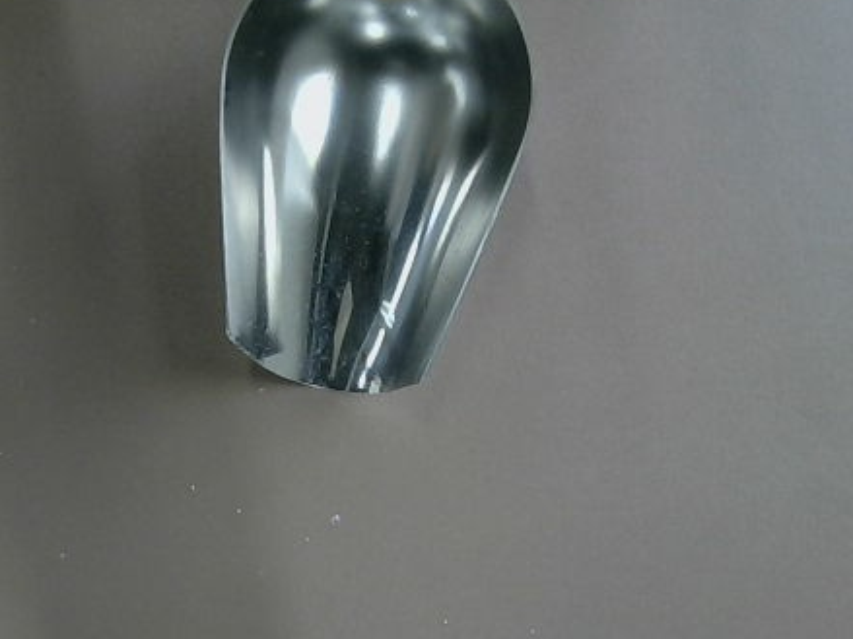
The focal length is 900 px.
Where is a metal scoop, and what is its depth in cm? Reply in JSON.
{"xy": [379, 82], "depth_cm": 29.3}
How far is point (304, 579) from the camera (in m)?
0.329
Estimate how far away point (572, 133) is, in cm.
31.7
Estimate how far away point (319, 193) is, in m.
0.302
